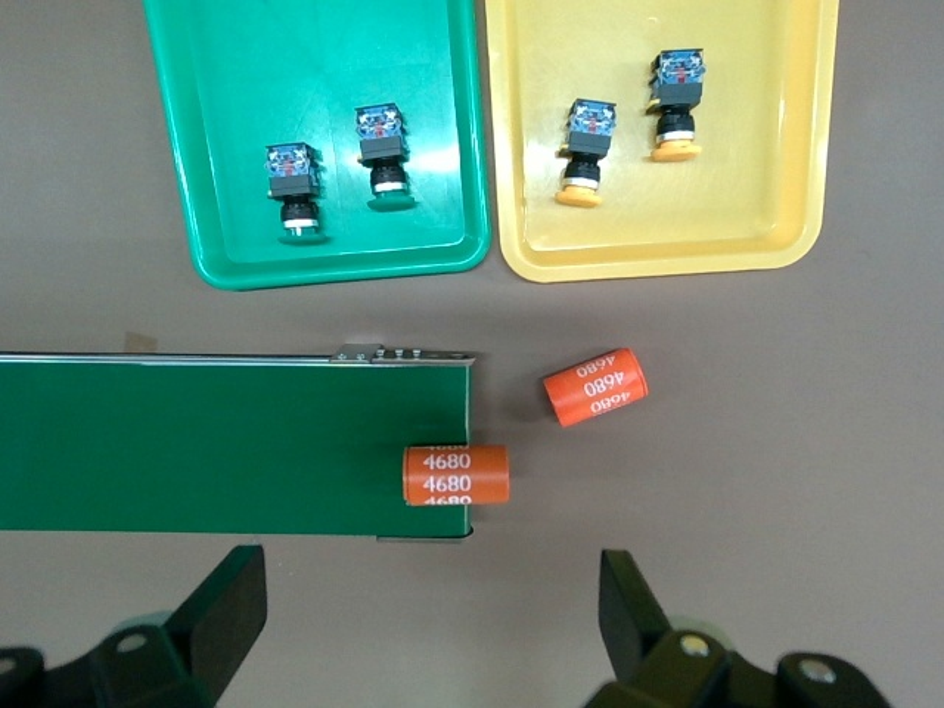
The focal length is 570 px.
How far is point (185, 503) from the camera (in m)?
0.477
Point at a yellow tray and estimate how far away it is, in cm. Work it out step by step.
Pixel: (739, 207)
Endpoints: (494, 140), (826, 140)
Size in pixels = 826 - 494 = 332 px
True size: about 26.3 cm
Depth = focal length * true size / size in pixels = 570 * 26.3 / 332 = 45.2 cm
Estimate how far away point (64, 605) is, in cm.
58.2
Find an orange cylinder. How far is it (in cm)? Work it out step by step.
Pixel: (447, 475)
Endpoints: (403, 475), (509, 475)
Size in pixels = 509 - 403 = 106 px
True size: about 8.0 cm
Depth = focal length * true size / size in pixels = 570 * 8.0 / 106 = 43.0 cm
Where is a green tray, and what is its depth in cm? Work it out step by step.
Pixel: (257, 74)
Endpoints: (171, 146), (481, 124)
Size in pixels = sqrt((481 - 171)^2 + (146 - 124)^2) = 311 px
True size: about 25.1 cm
Depth = focal length * true size / size in pixels = 570 * 25.1 / 311 = 46.0 cm
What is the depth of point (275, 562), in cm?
57.0
